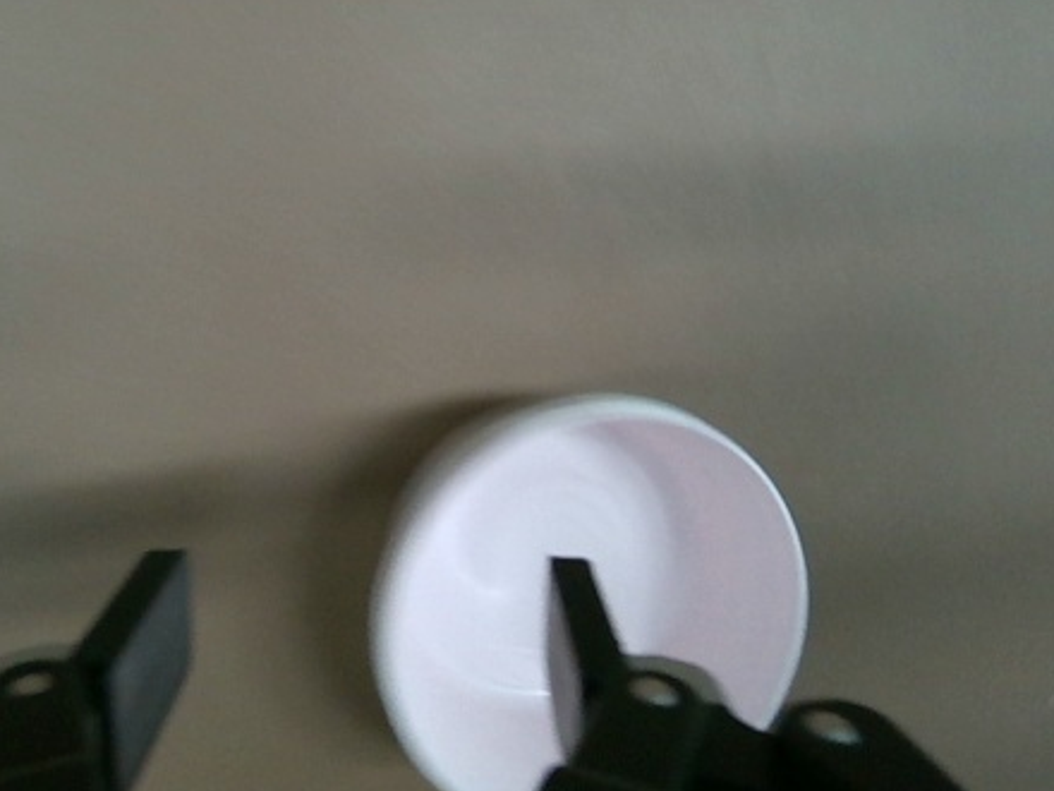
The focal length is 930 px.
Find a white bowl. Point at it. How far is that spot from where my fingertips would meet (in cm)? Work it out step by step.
Where the fingertips would meet: at (366, 634), depth ≈ 16.4 cm
White bowl: at (621, 482), depth ≈ 26.8 cm
Forward = object depth - fingertip depth = 26.8 - 16.4 = 10.4 cm
Right of the fingertips ≈ 6.7 cm
Down from the fingertips ≈ -0.5 cm
Total distance = √(forward² + right² + down²) = √(10.4² + 6.7² + (-0.5)²) = 12.4 cm
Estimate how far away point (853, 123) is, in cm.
29.1
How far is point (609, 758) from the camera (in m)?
0.100
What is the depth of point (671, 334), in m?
0.286
